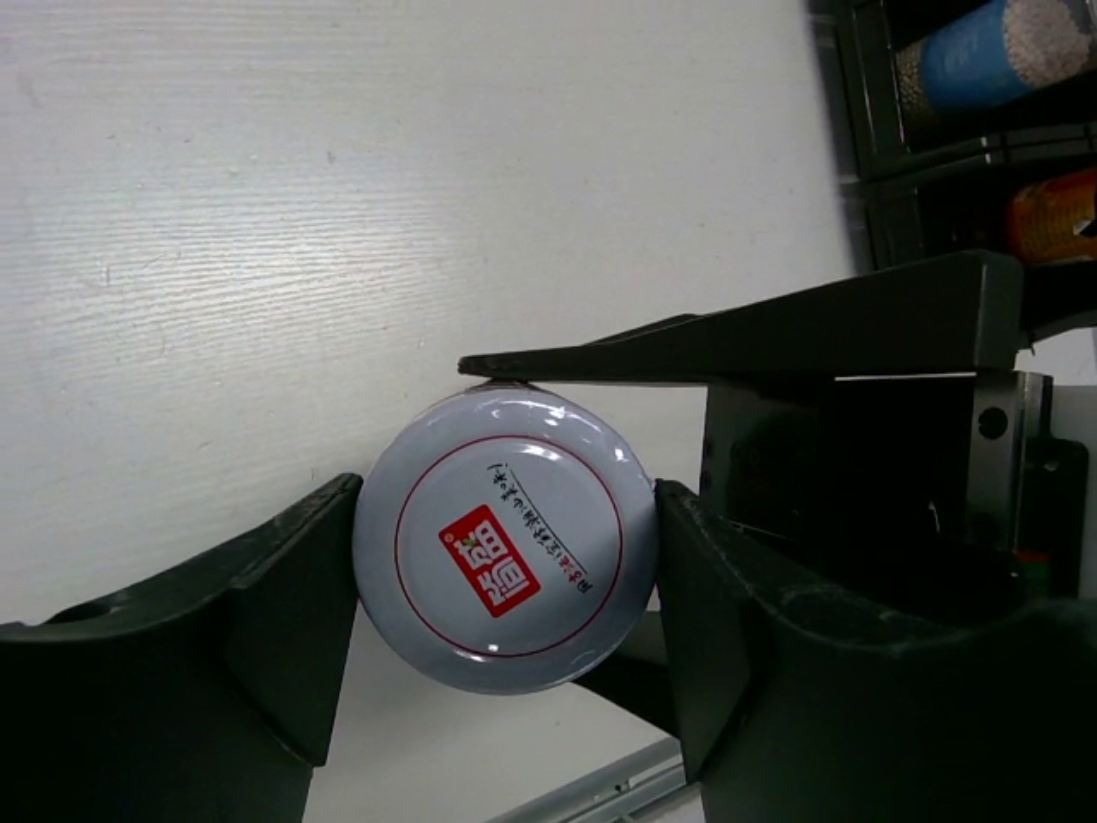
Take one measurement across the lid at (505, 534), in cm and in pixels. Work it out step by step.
Physical size ≈ 5.9 cm
Edge pixels: (505, 386), (505, 693)
Size in pixels = 693 - 386 = 307 px
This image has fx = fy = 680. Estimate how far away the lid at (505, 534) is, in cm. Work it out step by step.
Depth = focal length * physical size / size in pixels = 680 * 5.9 / 307 = 13.1 cm
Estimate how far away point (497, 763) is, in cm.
35.6
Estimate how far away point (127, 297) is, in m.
0.29
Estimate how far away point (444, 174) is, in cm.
34.2
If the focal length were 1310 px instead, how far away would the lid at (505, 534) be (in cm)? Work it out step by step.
Depth = focal length * physical size / size in pixels = 1310 * 5.9 / 307 = 25.2 cm
